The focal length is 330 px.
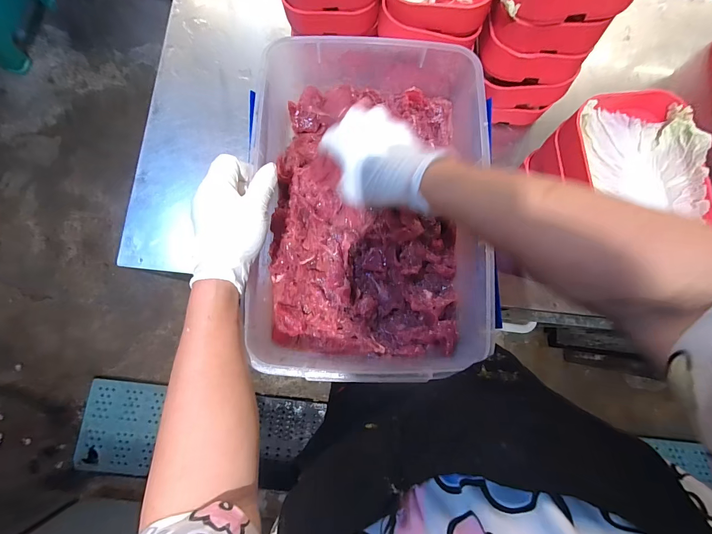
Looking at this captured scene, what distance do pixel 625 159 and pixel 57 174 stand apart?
1707 mm

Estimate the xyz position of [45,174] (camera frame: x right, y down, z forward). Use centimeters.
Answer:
(-119.0, -35.5, 125.1)

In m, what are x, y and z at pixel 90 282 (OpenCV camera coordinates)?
(-0.987, 0.057, 1.216)

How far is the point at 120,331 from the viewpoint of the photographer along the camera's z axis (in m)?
1.240

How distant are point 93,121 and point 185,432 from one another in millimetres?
1508

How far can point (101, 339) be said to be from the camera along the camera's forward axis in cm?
119.9

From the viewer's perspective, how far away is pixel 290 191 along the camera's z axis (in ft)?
1.322

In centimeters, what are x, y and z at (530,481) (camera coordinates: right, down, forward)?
(8.4, 10.3, 15.7)

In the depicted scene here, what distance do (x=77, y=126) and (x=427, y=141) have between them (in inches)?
57.77

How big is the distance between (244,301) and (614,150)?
0.423 m

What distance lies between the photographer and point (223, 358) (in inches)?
10.91

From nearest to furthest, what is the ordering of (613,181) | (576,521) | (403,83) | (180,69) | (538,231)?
1. (576,521)
2. (538,231)
3. (613,181)
4. (403,83)
5. (180,69)

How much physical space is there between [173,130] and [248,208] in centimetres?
26.3

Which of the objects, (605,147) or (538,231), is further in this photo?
(605,147)

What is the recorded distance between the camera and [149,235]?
454 mm

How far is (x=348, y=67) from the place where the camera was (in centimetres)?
41.0

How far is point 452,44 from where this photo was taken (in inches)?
14.39

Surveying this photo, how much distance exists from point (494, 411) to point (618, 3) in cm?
41.0

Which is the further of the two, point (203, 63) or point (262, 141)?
point (203, 63)

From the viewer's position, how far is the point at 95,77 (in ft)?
4.278

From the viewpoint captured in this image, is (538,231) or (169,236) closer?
(538,231)

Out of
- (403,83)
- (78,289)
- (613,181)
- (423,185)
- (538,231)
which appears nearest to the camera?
(538,231)

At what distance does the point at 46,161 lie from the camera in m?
1.257
